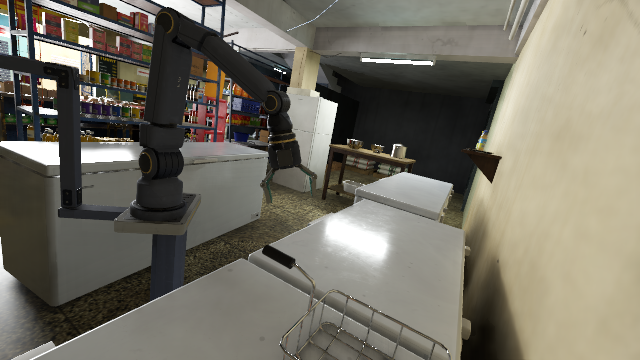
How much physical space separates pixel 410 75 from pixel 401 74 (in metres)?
0.204

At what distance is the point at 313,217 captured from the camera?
3.639m

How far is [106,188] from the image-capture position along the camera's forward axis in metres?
1.542

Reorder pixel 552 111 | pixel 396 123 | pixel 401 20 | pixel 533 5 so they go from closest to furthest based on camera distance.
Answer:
pixel 552 111, pixel 533 5, pixel 401 20, pixel 396 123

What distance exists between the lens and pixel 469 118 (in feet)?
23.970

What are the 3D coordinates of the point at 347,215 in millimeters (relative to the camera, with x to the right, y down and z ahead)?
(144, 185, 1355)

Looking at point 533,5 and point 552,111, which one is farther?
point 533,5

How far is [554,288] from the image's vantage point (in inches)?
23.11

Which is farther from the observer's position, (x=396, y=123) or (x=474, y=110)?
(x=396, y=123)

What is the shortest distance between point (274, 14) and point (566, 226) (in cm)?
440.8

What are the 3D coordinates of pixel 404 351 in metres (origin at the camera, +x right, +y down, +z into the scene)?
(0.183, 0.371, 0.561)

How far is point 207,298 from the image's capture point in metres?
0.608

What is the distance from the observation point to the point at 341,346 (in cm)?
54.4

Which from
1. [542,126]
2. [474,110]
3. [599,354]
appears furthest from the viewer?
[474,110]

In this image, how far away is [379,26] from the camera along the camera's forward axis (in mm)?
4308

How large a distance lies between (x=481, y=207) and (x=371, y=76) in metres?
5.331

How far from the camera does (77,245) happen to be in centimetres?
147.9

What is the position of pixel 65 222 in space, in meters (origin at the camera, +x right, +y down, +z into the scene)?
(-1.373, 0.229, 1.400)

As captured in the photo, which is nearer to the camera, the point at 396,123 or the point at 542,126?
the point at 542,126

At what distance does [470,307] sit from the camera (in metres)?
1.509

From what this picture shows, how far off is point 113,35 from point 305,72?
7.374 m

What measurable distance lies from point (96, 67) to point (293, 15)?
7471 millimetres

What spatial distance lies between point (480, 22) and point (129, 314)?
466.3cm
